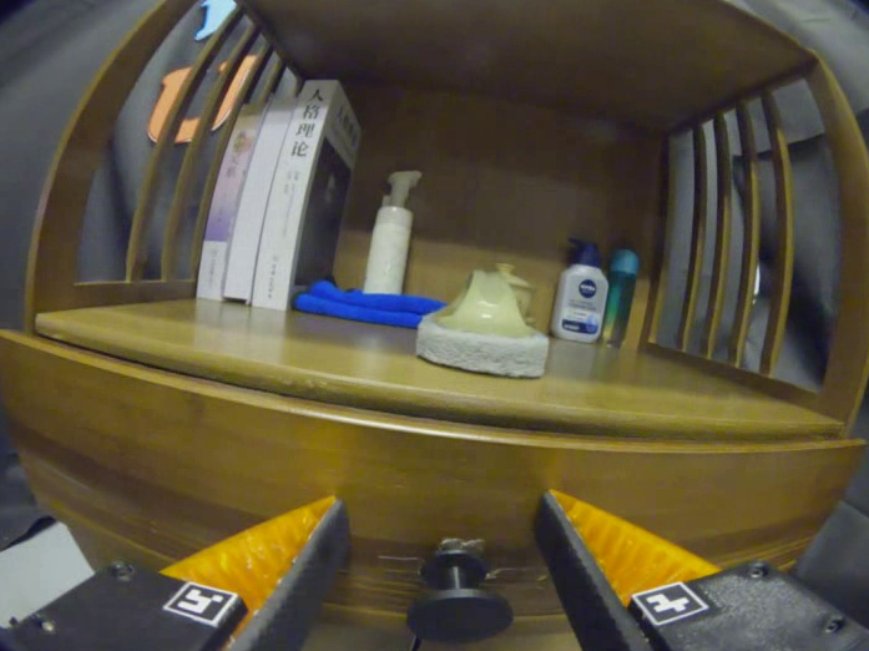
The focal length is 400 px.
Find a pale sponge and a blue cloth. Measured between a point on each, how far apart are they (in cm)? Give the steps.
Pale sponge: pixel (511, 356), depth ≈ 19.3 cm
Blue cloth: pixel (389, 309), depth ≈ 34.8 cm
Difference across the image ≈ 9.2 cm
Depth difference = 34.8 - 19.3 = 15.5 cm
Straight-line distance = sqrt(difference across the image^2 + depth difference^2) = sqrt(9.2^2 + 15.5^2) = 18.0 cm
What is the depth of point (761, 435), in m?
0.152
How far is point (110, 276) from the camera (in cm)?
65.3
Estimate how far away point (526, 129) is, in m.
0.458
